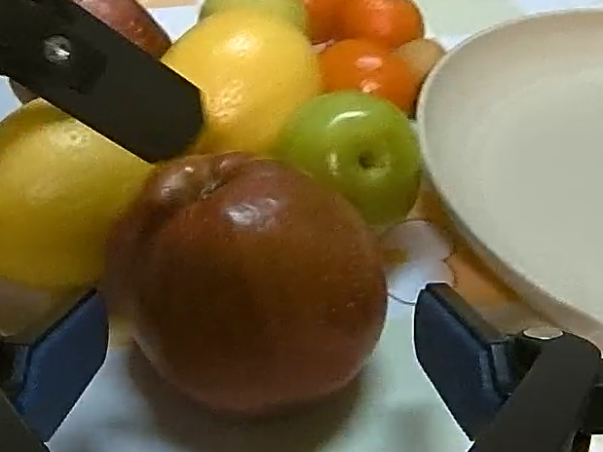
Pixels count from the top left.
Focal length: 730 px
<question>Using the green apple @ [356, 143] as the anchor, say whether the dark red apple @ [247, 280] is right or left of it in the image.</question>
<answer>left</answer>
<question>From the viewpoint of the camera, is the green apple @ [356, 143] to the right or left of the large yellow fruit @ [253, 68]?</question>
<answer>right</answer>
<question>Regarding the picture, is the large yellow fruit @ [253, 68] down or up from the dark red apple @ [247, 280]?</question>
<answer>up</answer>
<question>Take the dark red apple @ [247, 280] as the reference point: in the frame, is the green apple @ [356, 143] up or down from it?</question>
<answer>up</answer>
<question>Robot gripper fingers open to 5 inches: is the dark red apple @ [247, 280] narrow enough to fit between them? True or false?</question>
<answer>true</answer>
